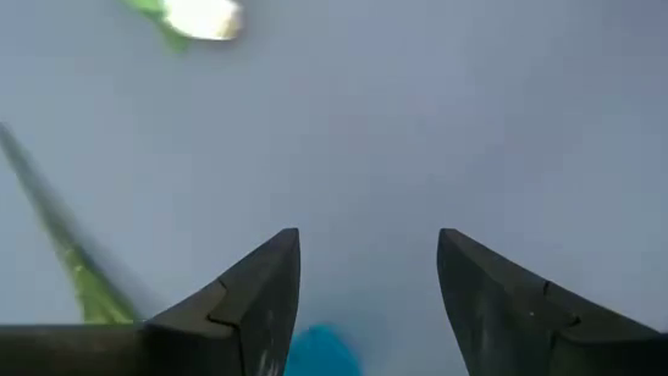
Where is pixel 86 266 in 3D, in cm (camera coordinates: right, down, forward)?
(-19.7, 6.3, 31.2)

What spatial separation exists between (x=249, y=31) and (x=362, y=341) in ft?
0.707

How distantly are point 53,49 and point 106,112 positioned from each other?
69 mm

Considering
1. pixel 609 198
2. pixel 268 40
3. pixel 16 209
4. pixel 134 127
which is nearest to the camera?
pixel 609 198

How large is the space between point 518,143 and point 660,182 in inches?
2.83

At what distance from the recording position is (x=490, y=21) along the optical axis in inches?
8.46

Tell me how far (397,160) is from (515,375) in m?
0.177

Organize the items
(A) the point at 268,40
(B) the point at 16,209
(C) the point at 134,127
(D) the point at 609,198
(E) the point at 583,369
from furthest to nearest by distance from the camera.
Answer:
1. (B) the point at 16,209
2. (C) the point at 134,127
3. (A) the point at 268,40
4. (D) the point at 609,198
5. (E) the point at 583,369

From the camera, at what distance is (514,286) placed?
0.237 ft

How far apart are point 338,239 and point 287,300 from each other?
0.170 meters

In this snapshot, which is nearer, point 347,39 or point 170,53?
point 347,39

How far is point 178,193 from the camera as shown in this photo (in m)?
0.284

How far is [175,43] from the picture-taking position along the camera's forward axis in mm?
270

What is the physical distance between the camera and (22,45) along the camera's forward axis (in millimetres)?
308

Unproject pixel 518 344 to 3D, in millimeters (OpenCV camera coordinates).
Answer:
(31, 27, 67)

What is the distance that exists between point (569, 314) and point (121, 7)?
0.325 meters

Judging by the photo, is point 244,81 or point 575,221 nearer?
point 575,221

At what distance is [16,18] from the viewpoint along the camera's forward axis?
0.306 meters

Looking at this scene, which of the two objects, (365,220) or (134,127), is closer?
(365,220)

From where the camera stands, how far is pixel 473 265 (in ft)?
0.270

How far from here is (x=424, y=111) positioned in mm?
231

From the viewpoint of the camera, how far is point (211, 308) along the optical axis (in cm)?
6.3

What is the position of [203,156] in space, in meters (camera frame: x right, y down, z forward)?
(-0.091, -0.022, 0.275)
